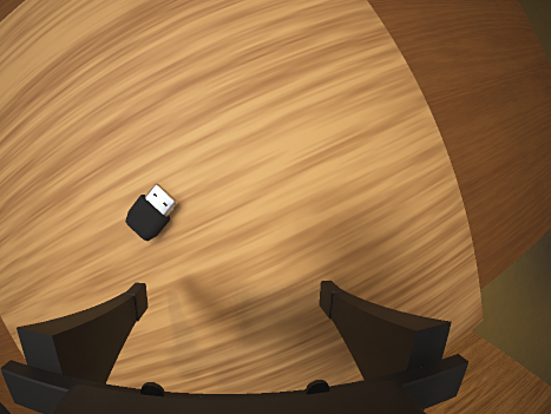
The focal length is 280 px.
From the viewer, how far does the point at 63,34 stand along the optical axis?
0.142 metres

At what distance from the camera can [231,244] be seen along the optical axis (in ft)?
0.547

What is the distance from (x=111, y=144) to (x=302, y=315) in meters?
0.165

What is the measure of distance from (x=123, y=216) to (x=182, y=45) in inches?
4.58

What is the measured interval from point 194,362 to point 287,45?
0.723 feet

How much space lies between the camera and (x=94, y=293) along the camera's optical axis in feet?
0.525

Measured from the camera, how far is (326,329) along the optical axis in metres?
0.177

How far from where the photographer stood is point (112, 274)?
0.526ft

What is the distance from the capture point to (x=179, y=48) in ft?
0.506

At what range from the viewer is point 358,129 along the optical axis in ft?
0.555

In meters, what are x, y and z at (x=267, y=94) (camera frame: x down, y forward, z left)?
(-0.067, 0.162, 0.004)

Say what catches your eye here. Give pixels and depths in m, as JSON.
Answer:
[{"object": "plug", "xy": [151, 212], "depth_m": 0.149}]

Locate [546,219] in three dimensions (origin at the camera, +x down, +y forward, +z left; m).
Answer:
(0.013, 0.197, -0.279)

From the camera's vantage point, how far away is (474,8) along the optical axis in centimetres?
17.4

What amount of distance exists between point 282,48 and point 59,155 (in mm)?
165
